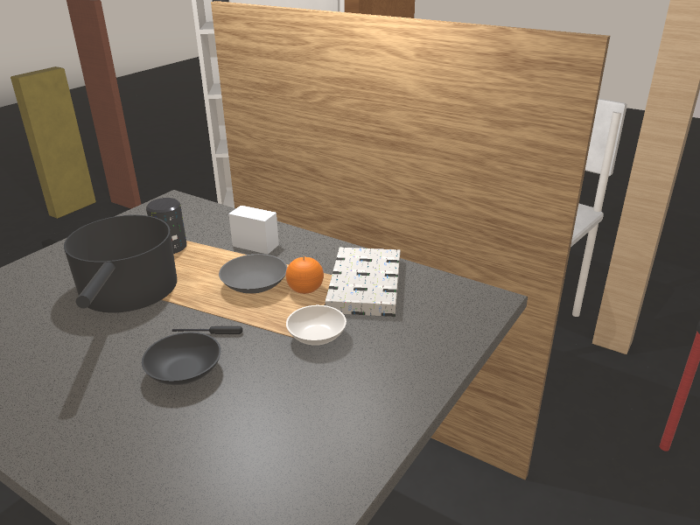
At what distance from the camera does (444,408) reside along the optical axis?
97.0cm

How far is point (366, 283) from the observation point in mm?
1233

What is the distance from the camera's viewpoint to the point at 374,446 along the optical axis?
2.953 ft

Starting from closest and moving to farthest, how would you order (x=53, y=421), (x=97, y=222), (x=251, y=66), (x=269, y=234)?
1. (x=53, y=421)
2. (x=97, y=222)
3. (x=269, y=234)
4. (x=251, y=66)

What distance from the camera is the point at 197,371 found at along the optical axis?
104.4 cm

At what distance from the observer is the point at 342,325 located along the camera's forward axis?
1.118 m

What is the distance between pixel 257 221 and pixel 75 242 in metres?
0.371

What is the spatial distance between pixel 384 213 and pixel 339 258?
36.9 cm

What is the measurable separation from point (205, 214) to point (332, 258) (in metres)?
0.402

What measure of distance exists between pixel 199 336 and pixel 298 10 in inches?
34.62

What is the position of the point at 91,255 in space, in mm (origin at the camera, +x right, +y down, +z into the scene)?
(-541, -16, 1301)

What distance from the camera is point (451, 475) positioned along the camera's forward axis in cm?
179.5

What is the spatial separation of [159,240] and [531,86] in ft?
2.771

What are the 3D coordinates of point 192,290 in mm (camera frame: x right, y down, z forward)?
(-320, 58, 1266)

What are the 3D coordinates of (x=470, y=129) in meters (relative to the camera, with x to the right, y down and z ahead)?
(0.273, -0.301, 1.410)

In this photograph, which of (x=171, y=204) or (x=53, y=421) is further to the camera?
(x=171, y=204)

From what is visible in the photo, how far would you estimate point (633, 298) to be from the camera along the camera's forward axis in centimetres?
215.0

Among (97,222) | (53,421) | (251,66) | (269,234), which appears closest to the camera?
(53,421)

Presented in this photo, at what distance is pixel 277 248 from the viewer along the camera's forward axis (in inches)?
55.90

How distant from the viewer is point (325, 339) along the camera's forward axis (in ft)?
3.510

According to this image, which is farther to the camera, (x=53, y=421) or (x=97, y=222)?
(x=97, y=222)

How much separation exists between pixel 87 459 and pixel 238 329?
33.9cm
